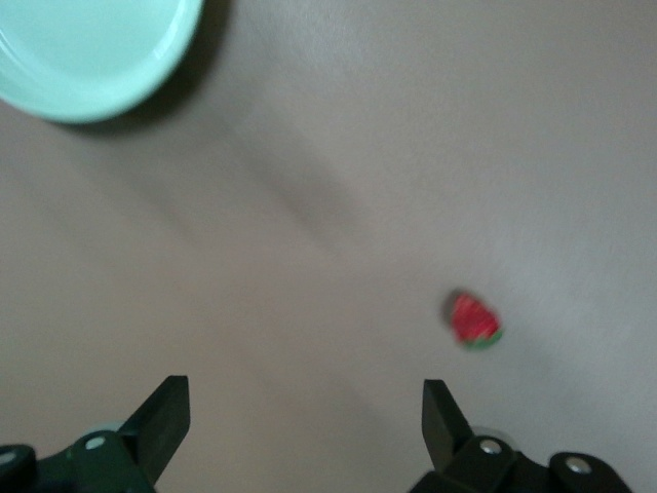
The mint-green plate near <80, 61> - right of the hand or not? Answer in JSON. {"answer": false}
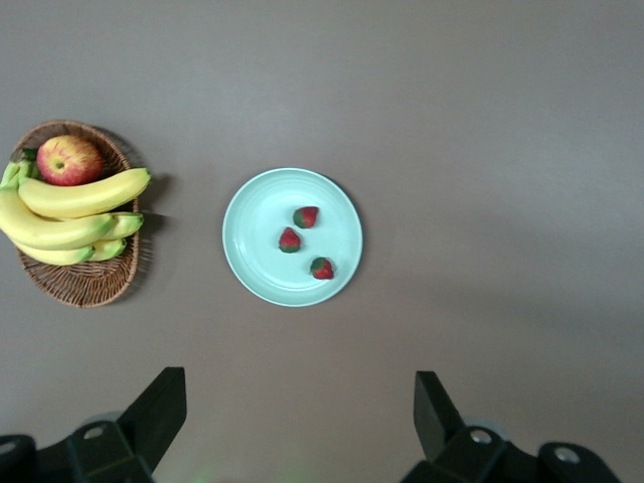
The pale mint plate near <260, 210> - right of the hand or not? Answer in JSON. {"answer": false}
